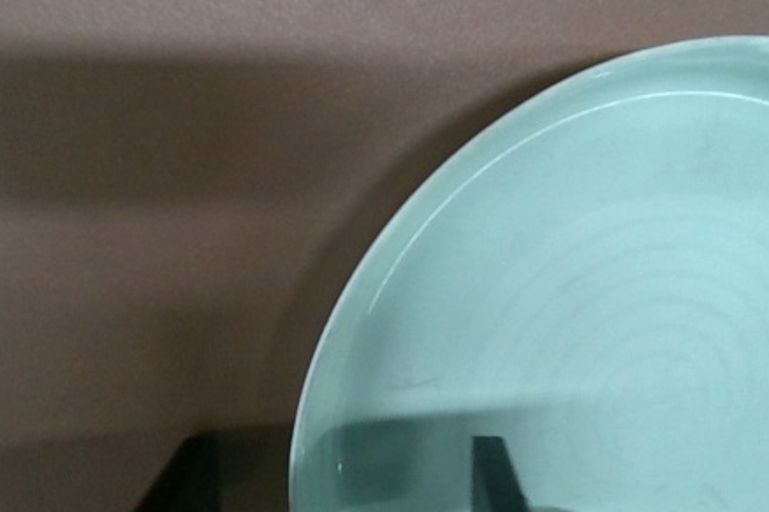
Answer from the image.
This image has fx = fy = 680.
tool tip to the pale green plate at (660,312), in tool frame
In centimeters, please. 7.7 cm to the right; 3.7 cm up; 0.5 cm forward.
